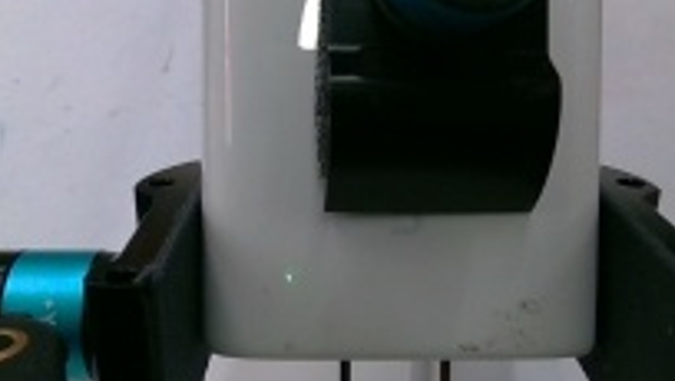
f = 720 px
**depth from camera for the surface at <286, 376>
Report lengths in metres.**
0.179 meters

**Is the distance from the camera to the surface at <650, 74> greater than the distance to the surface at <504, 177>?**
yes

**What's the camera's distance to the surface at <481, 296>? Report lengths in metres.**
0.087 meters

